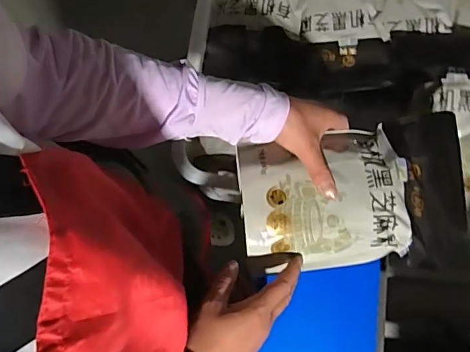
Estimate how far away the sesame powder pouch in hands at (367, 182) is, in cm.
48.6
